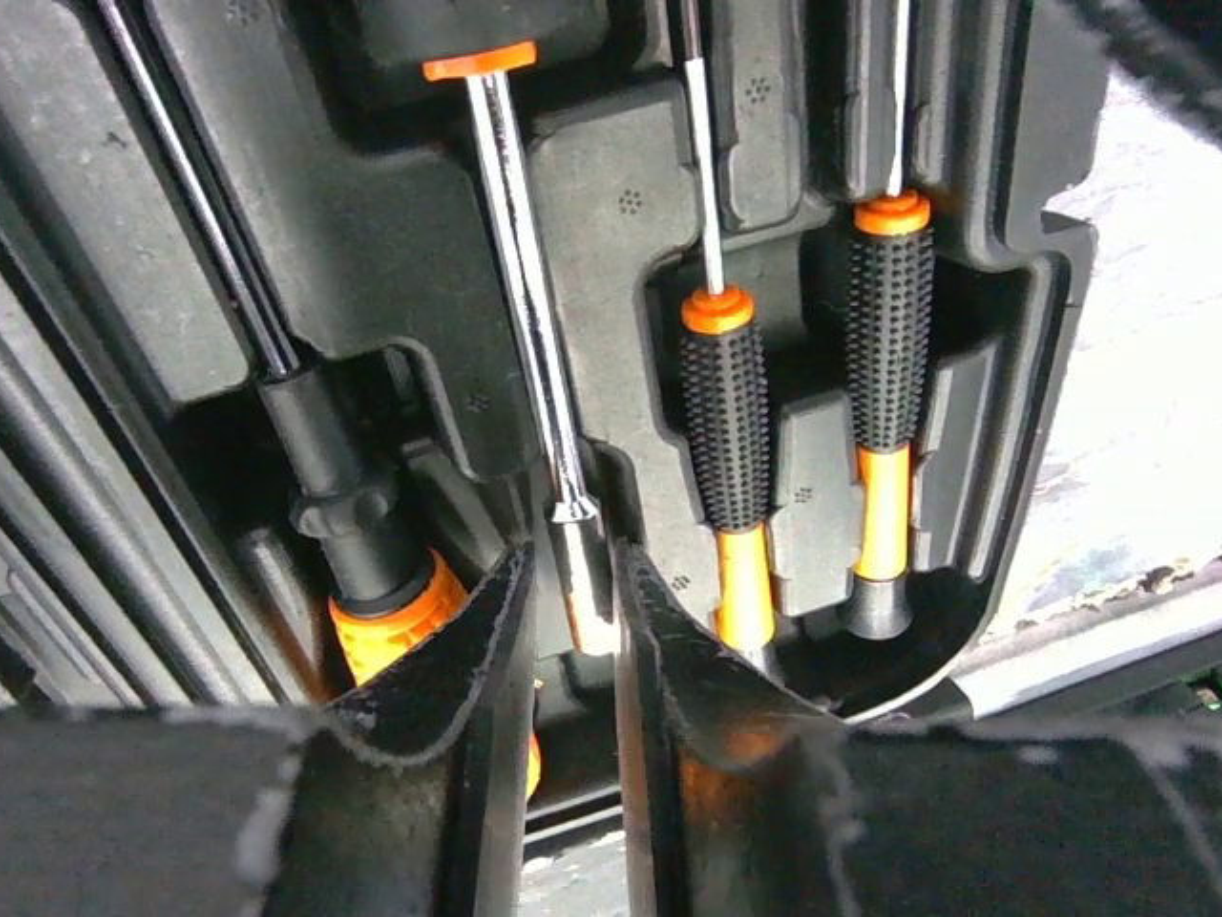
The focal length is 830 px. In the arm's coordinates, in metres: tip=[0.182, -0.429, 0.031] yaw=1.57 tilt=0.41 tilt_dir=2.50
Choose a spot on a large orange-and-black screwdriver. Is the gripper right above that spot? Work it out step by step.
Large orange-and-black screwdriver: at (724, 377)
Going straight down, the gripper lands at: (573, 563)
Gap right in the image ~ 0.024 m
Gap up in the image ~ 0.036 m
Image right, in the arm's axes = (cos(yaw), sin(yaw)) = (cos(1.57), sin(1.57)) = (0.001, 1.000)
Image up, in the arm's axes = (-sin(yaw), cos(yaw)) = (-1.000, 0.001)
Move = gap right * image right + gap up * image up = 0.024 * (0.001, 1.000) + 0.036 * (-1.000, 0.001) = (-0.036, 0.024) m
New position = tip + move = (0.182, -0.429) + (-0.036, 0.024) = (0.146, -0.405) m
Length of the move = sqrt((-0.036)**2 + 0.024**2) = 0.043 m
Lined up (within 0.02 m)? 0.043 >= 0.02, so no
